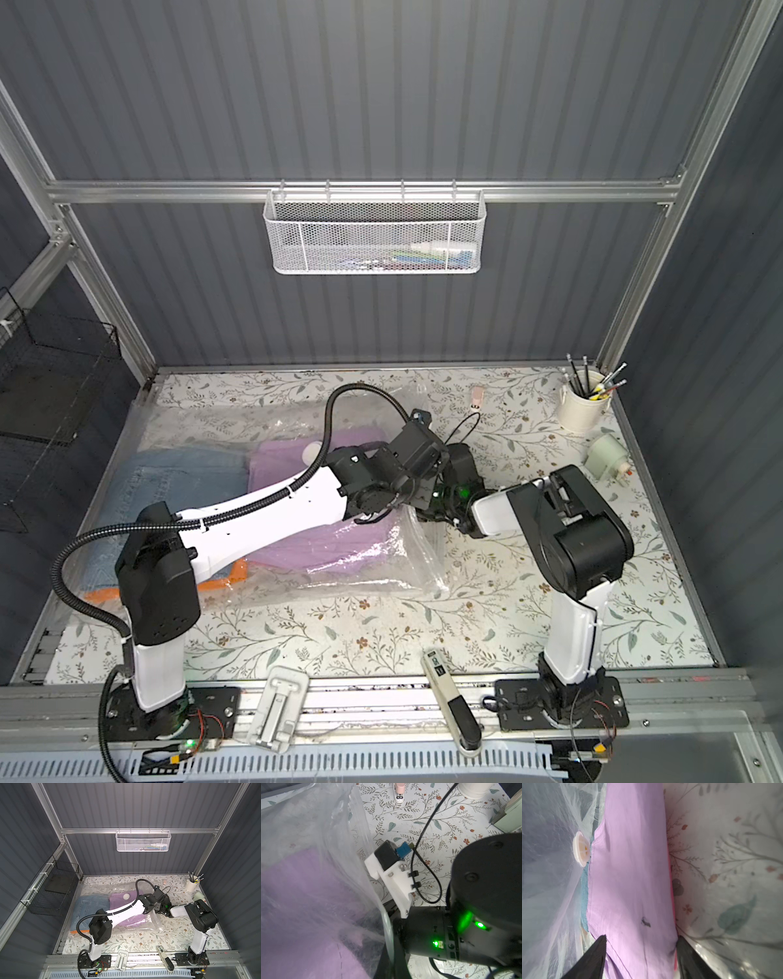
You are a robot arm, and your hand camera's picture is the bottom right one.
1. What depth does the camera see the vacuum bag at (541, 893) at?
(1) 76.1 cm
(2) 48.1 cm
2
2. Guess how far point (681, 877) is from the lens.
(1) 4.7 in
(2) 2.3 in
1
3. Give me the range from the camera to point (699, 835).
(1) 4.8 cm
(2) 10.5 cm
2
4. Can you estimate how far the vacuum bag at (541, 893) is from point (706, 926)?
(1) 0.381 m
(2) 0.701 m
2
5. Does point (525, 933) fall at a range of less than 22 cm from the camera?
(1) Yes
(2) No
2
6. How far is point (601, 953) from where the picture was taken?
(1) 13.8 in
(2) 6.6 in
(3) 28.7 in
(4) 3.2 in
4
